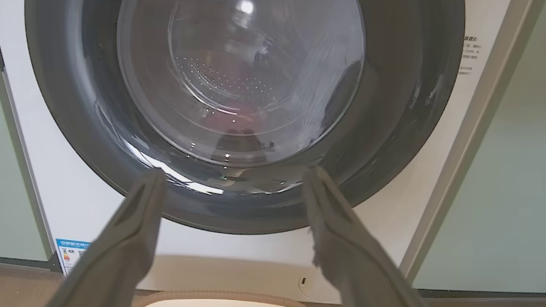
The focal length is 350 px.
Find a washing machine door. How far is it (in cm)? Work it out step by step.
Location: (247, 38)
Endpoints: (32, 61), (458, 61)
Apparent size = 458 - 32 = 426 px
Real size ≈ 47.8 cm
Distance from the camera = focal length × real size / apparent size = 350 × 47.8 / 426 = 39.3 cm
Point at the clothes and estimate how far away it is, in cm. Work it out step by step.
Location: (225, 119)
Endpoints: (203, 118), (264, 120)
Apparent size = √((264 - 203)² + (120 - 118)²) = 61 px
Real size ≈ 8.6 cm
Distance from the camera = focal length × real size / apparent size = 350 × 8.6 / 61 = 49.3 cm
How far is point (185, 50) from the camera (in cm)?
44.8
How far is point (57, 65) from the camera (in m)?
0.408
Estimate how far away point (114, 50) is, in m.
0.434
